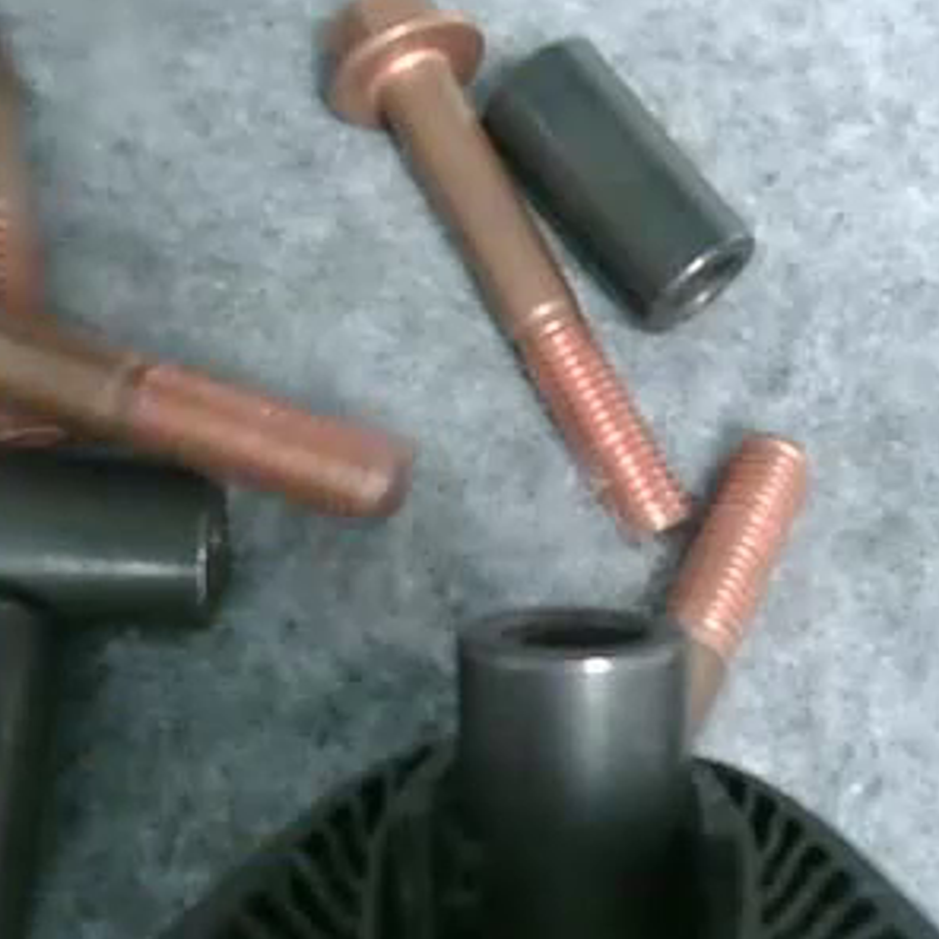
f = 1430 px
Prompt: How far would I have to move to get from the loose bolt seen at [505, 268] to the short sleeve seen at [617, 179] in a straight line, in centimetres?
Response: 1.7 cm

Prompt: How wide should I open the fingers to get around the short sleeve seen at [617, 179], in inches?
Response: 0.7 in

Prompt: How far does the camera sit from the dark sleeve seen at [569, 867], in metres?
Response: 0.112 m

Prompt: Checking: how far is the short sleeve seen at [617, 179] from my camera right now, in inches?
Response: 6.5 in

